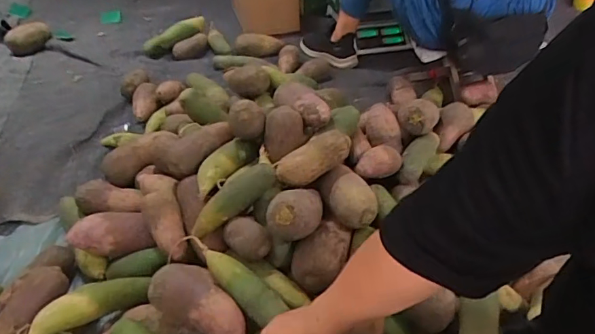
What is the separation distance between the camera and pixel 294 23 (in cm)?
223.7

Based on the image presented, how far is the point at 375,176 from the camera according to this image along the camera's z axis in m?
0.843

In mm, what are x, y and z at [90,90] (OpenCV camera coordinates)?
(-622, -231, 1403)

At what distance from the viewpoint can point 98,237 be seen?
2.726 ft

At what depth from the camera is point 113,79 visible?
4.774ft

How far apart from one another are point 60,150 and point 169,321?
2.207 feet

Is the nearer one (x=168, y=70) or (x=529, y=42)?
(x=529, y=42)

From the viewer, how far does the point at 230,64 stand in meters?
1.401

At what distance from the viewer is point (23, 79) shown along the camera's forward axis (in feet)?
4.833

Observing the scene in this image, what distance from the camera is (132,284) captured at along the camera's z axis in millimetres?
783

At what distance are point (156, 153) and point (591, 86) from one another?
91.2 cm

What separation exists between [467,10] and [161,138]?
29.87 inches

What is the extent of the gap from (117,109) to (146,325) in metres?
0.688

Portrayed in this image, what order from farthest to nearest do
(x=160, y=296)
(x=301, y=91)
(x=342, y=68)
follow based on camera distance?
(x=342, y=68)
(x=301, y=91)
(x=160, y=296)

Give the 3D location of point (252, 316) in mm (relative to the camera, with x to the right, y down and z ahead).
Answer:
(-65, 218, 675)

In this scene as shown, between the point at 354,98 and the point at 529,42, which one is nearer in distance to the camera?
the point at 529,42

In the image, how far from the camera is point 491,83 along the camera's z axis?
1.228 meters

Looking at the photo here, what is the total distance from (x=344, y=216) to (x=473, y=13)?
2.031 ft

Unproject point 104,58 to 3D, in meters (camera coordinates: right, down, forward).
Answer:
(-0.656, -0.371, 1.580)

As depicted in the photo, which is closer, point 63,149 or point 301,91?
point 301,91

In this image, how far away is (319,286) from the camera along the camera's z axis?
72.7 cm

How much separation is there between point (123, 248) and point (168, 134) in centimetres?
28.6

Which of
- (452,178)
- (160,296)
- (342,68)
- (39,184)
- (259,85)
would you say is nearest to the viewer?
(452,178)
